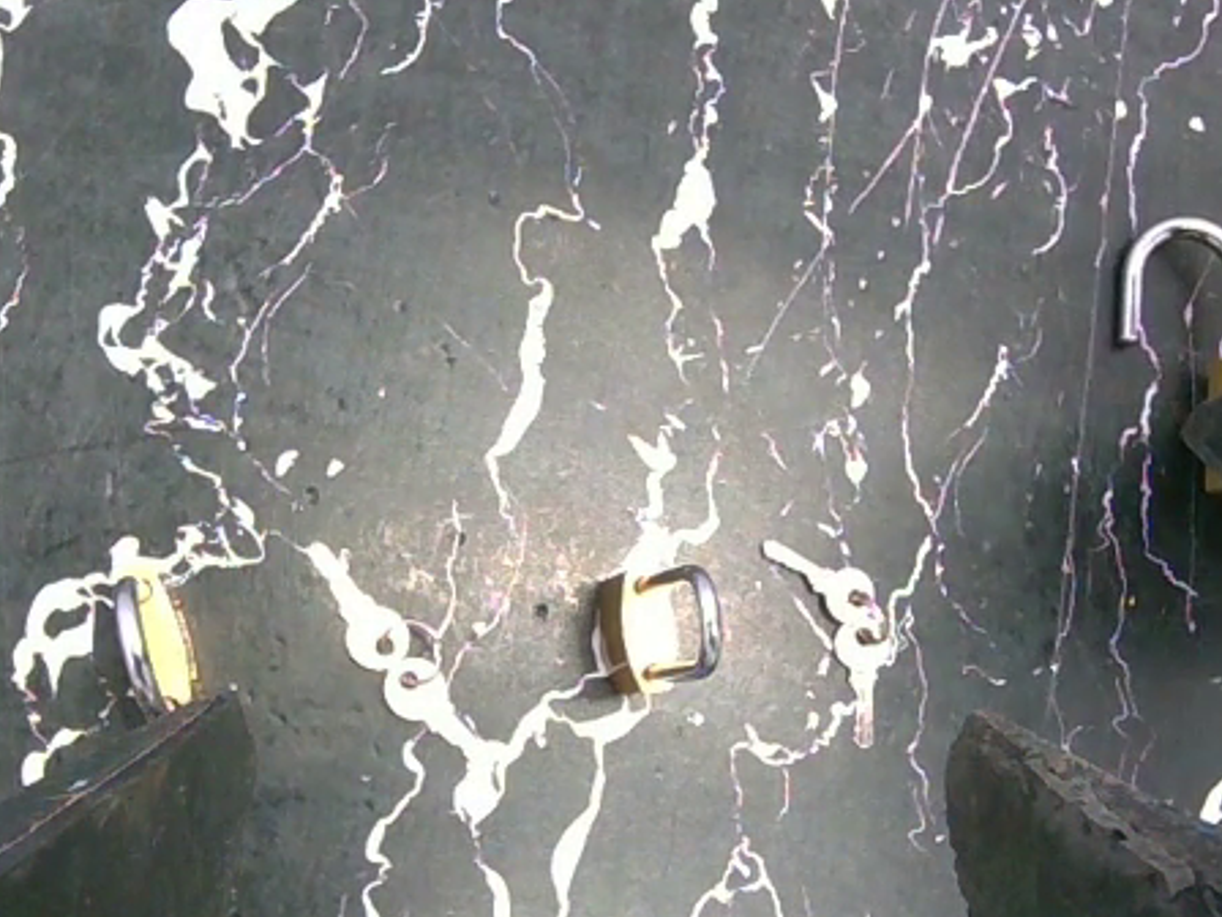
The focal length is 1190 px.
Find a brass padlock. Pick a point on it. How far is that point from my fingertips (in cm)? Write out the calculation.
Where the fingertips would meet: pixel (590, 728), depth ≈ 14.9 cm
Brass padlock: pixel (642, 659), depth ≈ 28.5 cm
Forward = object depth - fingertip depth = 28.5 - 14.9 = 13.6 cm
Right of the fingertips ≈ 1.0 cm
Down from the fingertips ≈ 0.0 cm
Total distance = √(forward² + right² + down²) = √(13.6² + 1.0² + 0.0²) = 13.6 cm
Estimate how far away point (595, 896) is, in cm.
29.7
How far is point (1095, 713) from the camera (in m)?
0.334
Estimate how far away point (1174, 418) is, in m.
0.349
